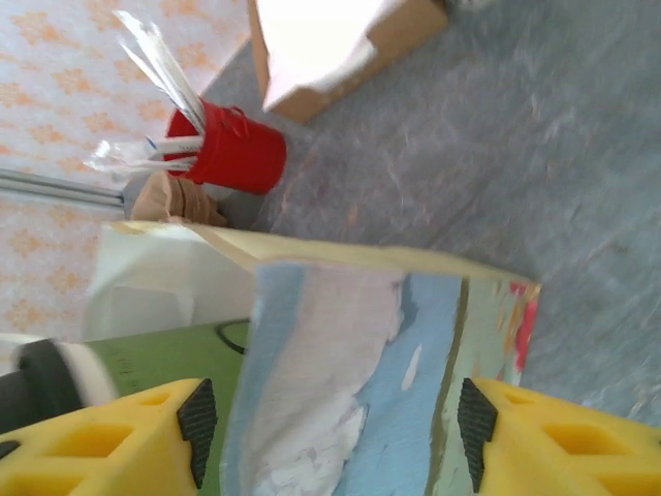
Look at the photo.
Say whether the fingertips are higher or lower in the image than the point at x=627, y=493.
The fingertips are higher in the image.

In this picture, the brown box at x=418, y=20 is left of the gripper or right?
Right!

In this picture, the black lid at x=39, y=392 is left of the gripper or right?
Left!

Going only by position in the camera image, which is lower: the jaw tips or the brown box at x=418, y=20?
The jaw tips are lower in the camera image.

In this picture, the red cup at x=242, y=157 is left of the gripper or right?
Left!

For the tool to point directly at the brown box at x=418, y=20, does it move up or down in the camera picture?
Move the hand up.

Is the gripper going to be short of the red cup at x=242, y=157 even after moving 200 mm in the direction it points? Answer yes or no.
Yes

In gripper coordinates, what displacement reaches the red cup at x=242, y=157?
Go 107 mm left, 41 mm down and 394 mm forward.

